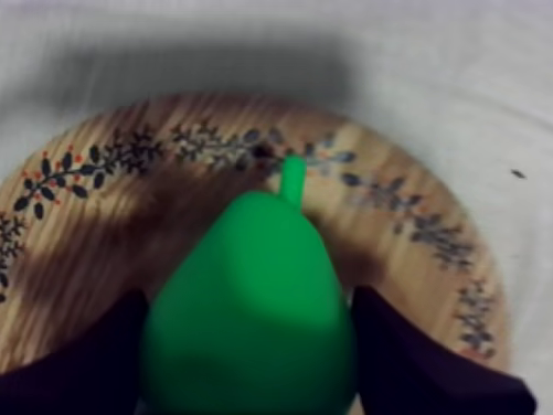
Prompt: Estimate the distance between the camera and pixel (318, 200). Use centimeters. Round it. Just the number.
Response: 19

Prompt: Depth estimate for pixel (142, 195), please. Use centimeters. Round it. Just the number.
Response: 18

Prompt: Estimate the camera's range to pixel (6, 25). Use centimeters. Round it. Just the number.
Response: 17

Prompt: Is the gap between the camera and pixel (205, 178) smaller than 40 centimeters?
Response: Yes

